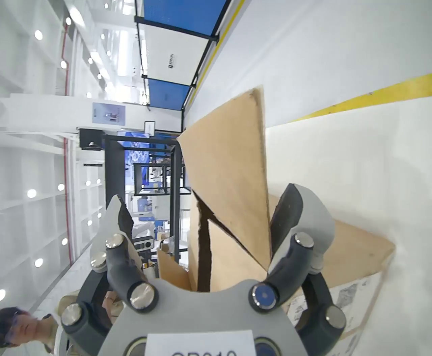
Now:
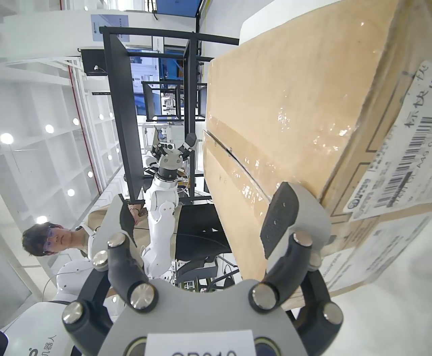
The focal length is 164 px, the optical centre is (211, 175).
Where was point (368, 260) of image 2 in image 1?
out of view
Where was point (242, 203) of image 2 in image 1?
hidden
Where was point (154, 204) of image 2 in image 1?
hidden
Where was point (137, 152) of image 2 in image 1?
hidden
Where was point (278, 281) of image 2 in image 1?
on the gripper
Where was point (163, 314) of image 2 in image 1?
on the gripper
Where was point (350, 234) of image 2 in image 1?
out of view
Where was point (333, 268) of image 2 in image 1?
out of view
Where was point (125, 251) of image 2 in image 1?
on the gripper
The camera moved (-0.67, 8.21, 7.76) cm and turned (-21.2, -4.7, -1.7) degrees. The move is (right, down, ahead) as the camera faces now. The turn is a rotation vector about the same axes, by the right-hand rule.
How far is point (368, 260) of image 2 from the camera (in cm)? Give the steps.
Same point in image 1: out of view, so can't triangulate
Estimated depth ≈ 13.8 cm
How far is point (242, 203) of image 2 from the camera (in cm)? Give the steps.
Same point in image 1: hidden, so can't triangulate
Estimated depth ≈ 19.1 cm
